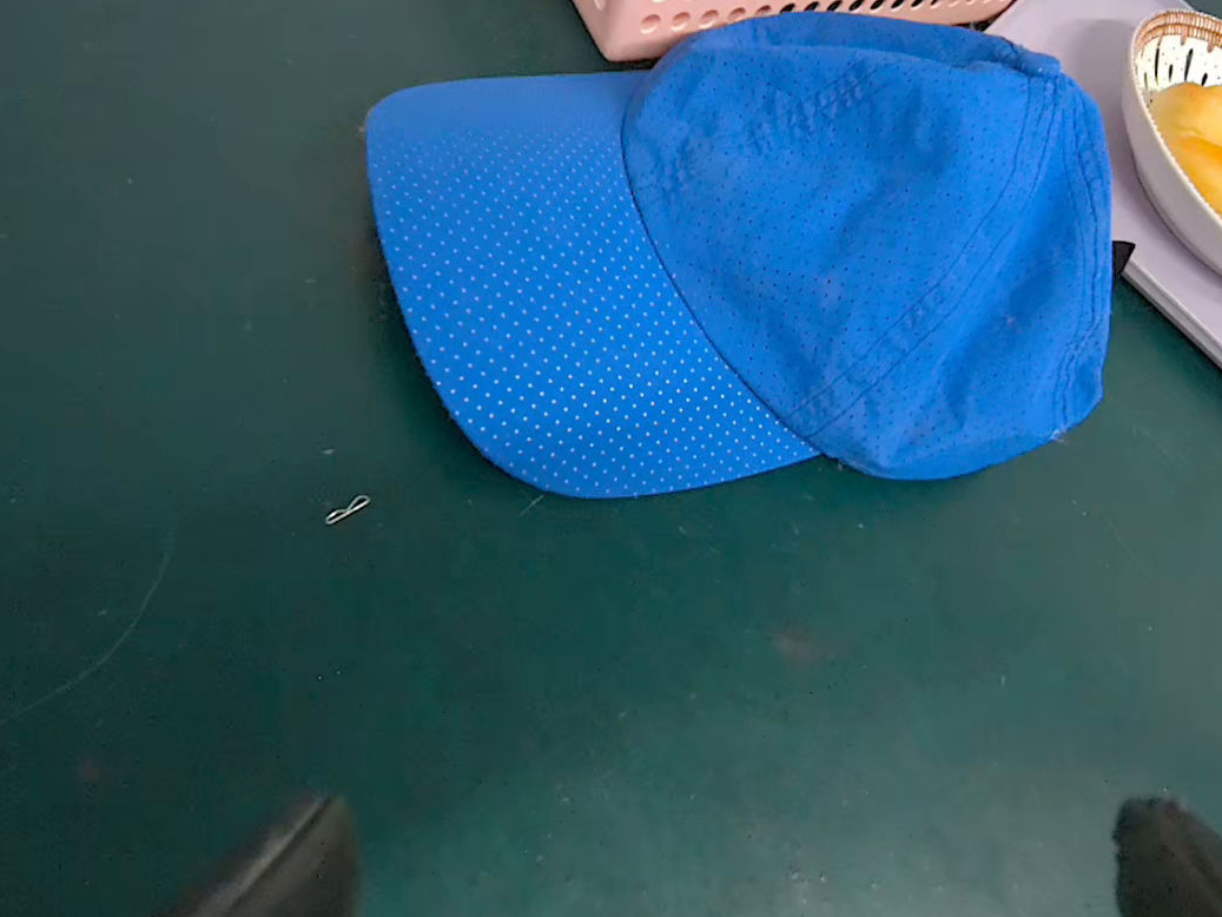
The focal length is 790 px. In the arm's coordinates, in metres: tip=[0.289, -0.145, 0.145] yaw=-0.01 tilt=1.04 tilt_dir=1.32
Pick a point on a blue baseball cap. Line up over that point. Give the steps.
Blue baseball cap: pixel (732, 263)
Going straight down, the gripper lands at: (537, 864)
Error right in the image ~ 0.035 m
Error up in the image ~ 0.156 m
Image right, in the arm's axes = (cos(yaw), sin(yaw)) = (cos(-0.01), sin(-0.01)) = (1.000, -0.010)
Image up, in the arm's axes = (-sin(yaw), cos(yaw)) = (0.010, 1.000)
Move = error right * image right + error up * image up = 0.035 * (1.000, -0.010) + 0.156 * (0.010, 1.000) = (0.037, 0.156) m
Goal = tip + move = (0.289, -0.145) + (0.037, 0.156) = (0.326, 0.011) m
Length of the move = sqrt(0.037**2 + 0.156**2) = 0.160 m
Lined up already (within 0.02 m)? 0.160 >= 0.02, so no
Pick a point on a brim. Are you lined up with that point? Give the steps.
Brim: pixel (590, 391)
Going straight down, the gripper lands at: (537, 864)
Error right in the image ~ -0.002 m
Error up in the image ~ 0.118 m
Image right, in the arm's axes = (cos(yaw), sin(yaw)) = (cos(-0.01), sin(-0.01)) = (1.000, -0.010)
Image up, in the arm's axes = (-sin(yaw), cos(yaw)) = (0.010, 1.000)
Move = error right * image right + error up * image up = -0.002 * (1.000, -0.010) + 0.118 * (0.010, 1.000) = (-0.001, 0.118) m
Goal = tip + move = (0.289, -0.145) + (-0.001, 0.118) = (0.288, -0.027) m
Length of the move = sqrt((-0.001)**2 + 0.118**2) = 0.118 m
Lined up (within 0.02 m)? 0.118 >= 0.02, so no
